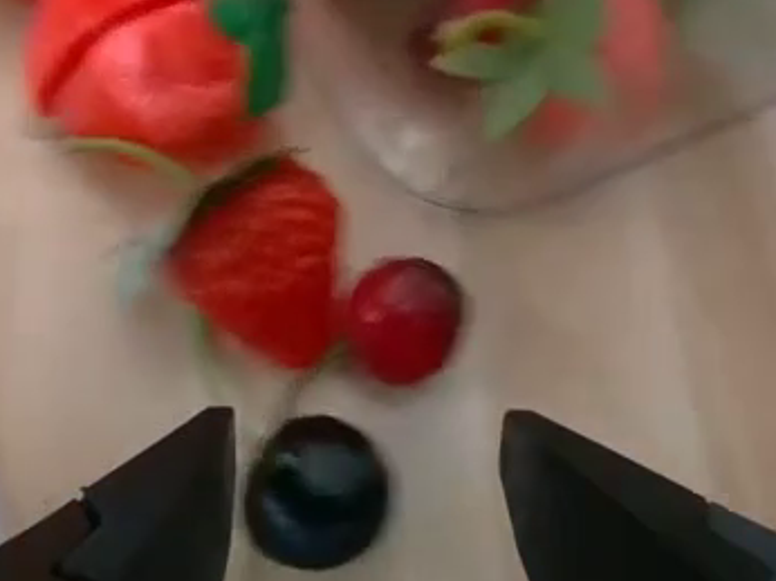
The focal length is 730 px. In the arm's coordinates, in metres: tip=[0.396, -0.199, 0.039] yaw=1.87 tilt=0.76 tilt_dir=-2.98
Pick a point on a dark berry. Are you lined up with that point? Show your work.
Dark berry: at (315, 490)
Where the gripper would land if lowered vertically: (362, 449)
Gap right in the picture ≈ -0.007 m
Gap up in the picture ≈ -0.007 m
Picture right, in the arm's axes = (cos(yaw), sin(yaw)) = (cos(1.87), sin(1.87)) = (-0.295, 0.956)
Picture up, in the arm's axes = (-sin(yaw), cos(yaw)) = (-0.956, -0.295)
Move = gap right * picture right + gap up * picture up = -0.007 * (-0.295, 0.956) + (-0.007) * (-0.956, -0.295) = (0.009, -0.005) m
New position = tip + move = (0.396, -0.199) + (0.009, -0.005) = (0.405, -0.204) m
Length of the move = sqrt(0.009^2 + (-0.005)^2) = 0.010 m
Lined up (within 0.02 m)? 0.010 < 0.02, so yes
